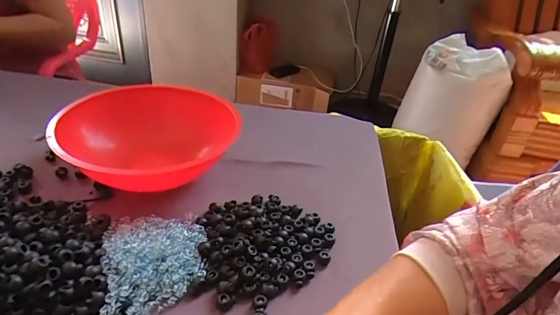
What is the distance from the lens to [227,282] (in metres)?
0.387

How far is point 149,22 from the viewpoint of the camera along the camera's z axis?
165.0 cm

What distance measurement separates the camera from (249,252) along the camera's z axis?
0.419 m

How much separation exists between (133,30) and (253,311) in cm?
168.4

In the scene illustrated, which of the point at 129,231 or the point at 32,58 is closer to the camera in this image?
the point at 129,231

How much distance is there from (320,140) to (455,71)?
86.5cm

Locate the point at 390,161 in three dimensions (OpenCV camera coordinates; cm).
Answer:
(26.1, 1.0, 88.5)

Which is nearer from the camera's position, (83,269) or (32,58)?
(83,269)

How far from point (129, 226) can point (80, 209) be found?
74mm

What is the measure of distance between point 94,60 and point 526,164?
6.782 ft

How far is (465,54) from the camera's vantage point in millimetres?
1486

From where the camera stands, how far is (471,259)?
0.975ft

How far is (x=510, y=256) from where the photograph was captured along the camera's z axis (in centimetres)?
27.8

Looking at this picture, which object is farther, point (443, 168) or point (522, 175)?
point (522, 175)

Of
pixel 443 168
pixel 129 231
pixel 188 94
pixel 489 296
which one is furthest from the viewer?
pixel 443 168

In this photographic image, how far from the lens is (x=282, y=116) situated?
829 mm

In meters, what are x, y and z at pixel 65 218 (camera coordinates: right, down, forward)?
(-0.251, 0.072, 0.438)

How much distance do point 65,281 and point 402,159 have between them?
0.731m

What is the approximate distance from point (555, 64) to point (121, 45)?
1.831m

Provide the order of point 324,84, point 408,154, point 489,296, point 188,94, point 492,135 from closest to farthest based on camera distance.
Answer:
point 489,296
point 188,94
point 408,154
point 492,135
point 324,84

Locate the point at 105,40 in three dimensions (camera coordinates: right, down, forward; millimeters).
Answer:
(-862, -580, 1856)

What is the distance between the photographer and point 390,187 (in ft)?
2.978

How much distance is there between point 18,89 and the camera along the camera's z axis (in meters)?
0.755
